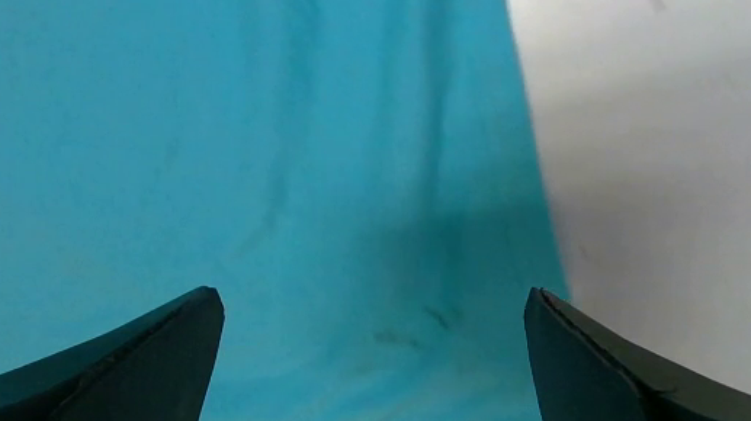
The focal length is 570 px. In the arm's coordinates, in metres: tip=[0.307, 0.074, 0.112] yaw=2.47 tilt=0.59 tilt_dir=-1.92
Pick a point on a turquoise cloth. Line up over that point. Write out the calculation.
Turquoise cloth: pixel (246, 87)
Going straight down, the gripper lands at: (430, 204)
Gap right in the picture ≈ -0.079 m
Gap up in the picture ≈ 0.047 m
Picture right, in the arm's axes = (cos(yaw), sin(yaw)) = (cos(2.47), sin(2.47)) = (-0.783, 0.622)
Picture up, in the arm's axes = (-sin(yaw), cos(yaw)) = (-0.622, -0.783)
Move = gap right * picture right + gap up * picture up = -0.079 * (-0.783, 0.622) + 0.047 * (-0.622, -0.783) = (0.033, -0.086) m
New position = tip + move = (0.307, 0.074) + (0.033, -0.086) = (0.340, -0.012) m
Length of the move = sqrt(0.033^2 + (-0.086)^2) = 0.092 m
Already lined up (within 0.02 m)? 0.092 >= 0.02, so no
